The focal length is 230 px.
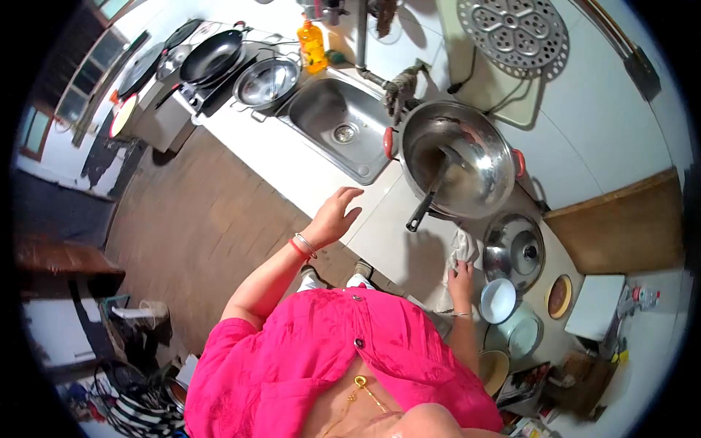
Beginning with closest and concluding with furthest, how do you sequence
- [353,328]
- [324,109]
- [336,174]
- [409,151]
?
[353,328], [409,151], [336,174], [324,109]

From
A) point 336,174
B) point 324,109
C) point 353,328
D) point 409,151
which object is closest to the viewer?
point 353,328

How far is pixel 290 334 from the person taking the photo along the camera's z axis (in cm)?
24.2

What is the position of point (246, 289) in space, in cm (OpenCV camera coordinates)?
(-20.0, 12.4, 35.8)

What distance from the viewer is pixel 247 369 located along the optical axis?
183 mm

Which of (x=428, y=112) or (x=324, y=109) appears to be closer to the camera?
(x=428, y=112)

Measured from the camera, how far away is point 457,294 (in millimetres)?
539

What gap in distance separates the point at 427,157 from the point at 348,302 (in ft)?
1.56

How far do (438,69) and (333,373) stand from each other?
778 millimetres

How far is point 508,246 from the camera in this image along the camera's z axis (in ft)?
2.19

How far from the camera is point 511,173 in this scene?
1.644ft

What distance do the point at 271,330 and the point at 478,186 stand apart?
0.63 meters

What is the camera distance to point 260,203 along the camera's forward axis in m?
1.40

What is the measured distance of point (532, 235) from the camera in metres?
0.63

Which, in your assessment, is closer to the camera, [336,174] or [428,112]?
[428,112]

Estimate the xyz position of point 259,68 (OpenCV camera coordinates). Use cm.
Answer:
(-39.3, -61.4, 69.2)

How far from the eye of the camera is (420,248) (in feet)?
2.19

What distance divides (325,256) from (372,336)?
3.836 feet

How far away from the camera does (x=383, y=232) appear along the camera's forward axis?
68.2 centimetres

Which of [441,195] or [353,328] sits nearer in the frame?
[353,328]

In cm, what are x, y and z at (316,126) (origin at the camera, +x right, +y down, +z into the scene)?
(-16.7, -38.9, 86.7)

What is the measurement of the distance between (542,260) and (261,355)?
966 mm

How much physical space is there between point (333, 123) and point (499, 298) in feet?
3.03
